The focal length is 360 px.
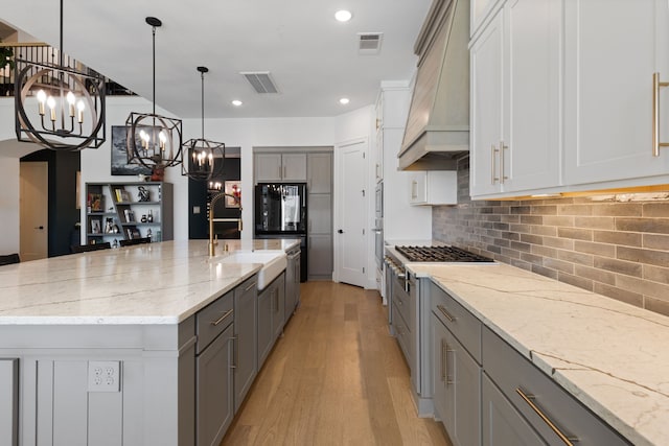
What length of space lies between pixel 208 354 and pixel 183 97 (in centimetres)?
485

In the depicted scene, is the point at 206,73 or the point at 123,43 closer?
the point at 123,43

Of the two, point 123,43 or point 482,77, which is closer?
point 482,77

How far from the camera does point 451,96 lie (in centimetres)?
218

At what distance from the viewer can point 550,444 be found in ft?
2.86

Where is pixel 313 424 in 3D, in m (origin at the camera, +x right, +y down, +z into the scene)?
(-0.13, 1.18, 2.12)

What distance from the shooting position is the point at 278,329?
3266 millimetres

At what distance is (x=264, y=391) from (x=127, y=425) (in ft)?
4.21

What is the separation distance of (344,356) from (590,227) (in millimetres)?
2150

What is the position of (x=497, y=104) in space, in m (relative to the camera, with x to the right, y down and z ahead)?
(0.79, -0.57, 1.76)

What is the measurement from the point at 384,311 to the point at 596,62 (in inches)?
148

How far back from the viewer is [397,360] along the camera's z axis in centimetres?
300

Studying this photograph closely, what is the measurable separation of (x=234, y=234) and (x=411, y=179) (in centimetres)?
521

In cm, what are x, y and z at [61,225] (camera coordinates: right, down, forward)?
(-603, 5, 797)

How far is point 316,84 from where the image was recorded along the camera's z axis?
15.8ft

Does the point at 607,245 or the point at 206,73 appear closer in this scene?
the point at 607,245

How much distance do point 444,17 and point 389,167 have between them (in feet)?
7.68

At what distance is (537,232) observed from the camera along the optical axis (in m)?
2.01

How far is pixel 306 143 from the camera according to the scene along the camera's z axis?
6.45 meters

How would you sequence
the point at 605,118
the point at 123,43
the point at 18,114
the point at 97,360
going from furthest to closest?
the point at 123,43, the point at 18,114, the point at 97,360, the point at 605,118

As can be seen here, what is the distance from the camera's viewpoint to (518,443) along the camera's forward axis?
1.03 m

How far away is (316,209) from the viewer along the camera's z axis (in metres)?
6.52

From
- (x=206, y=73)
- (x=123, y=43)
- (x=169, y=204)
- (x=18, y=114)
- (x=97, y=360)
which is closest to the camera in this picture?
(x=97, y=360)
